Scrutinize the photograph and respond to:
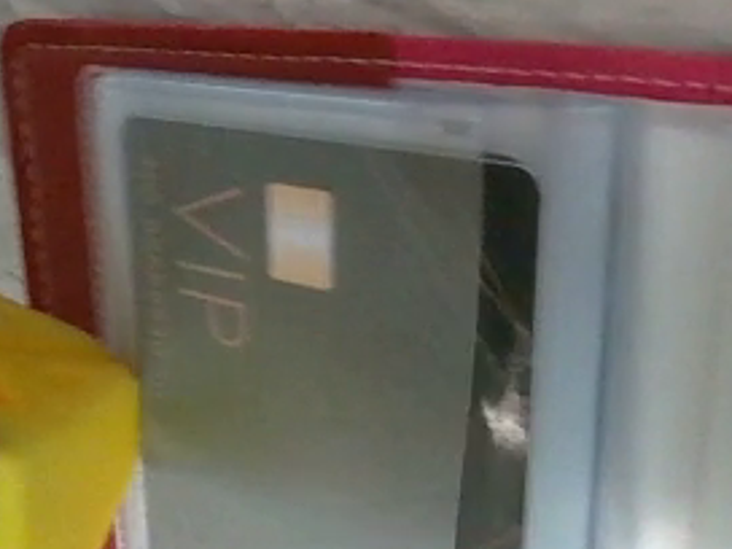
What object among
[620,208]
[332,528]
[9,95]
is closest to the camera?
[620,208]

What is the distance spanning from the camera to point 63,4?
0.456 ft

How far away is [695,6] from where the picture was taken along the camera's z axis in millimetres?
96

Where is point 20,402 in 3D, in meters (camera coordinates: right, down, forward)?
(-0.037, 0.014, 0.112)

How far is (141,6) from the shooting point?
13.2cm

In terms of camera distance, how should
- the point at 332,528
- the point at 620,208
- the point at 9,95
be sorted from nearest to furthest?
the point at 620,208 < the point at 332,528 < the point at 9,95

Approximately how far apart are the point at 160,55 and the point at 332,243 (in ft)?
0.114

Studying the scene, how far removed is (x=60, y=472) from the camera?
0.111 meters

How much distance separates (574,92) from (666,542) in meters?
0.046

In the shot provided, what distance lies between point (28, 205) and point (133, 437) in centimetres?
3.6

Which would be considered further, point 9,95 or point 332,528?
point 9,95

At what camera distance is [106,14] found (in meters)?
0.135

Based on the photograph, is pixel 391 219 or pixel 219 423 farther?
pixel 219 423

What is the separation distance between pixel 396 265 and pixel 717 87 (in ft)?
0.118

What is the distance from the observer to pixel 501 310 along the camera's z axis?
10.5 centimetres

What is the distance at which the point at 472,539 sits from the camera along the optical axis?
114mm

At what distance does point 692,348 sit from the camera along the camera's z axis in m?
0.100

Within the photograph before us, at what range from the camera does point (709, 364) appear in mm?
99

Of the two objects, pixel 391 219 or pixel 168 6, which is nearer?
pixel 391 219

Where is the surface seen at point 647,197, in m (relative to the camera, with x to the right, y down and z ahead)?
(0.026, -0.007, 0.097)

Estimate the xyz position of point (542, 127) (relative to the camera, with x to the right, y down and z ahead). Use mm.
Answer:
(17, -14, 99)

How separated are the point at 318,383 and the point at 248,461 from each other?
0.017 meters
